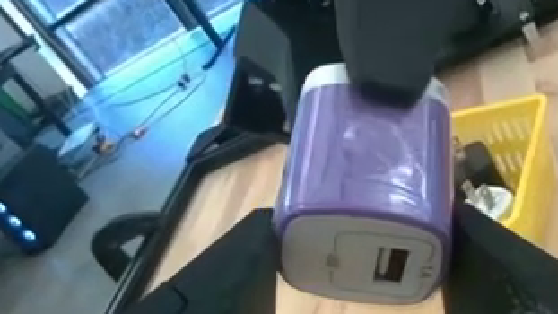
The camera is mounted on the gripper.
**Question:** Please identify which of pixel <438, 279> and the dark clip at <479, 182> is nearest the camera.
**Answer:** pixel <438, 279>

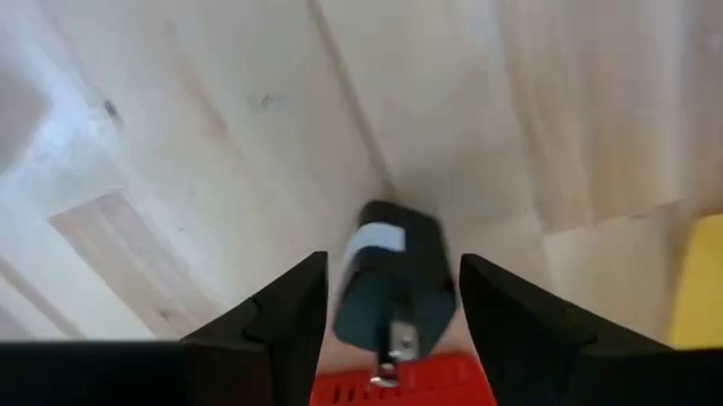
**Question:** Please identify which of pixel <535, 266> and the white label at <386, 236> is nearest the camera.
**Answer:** the white label at <386, 236>

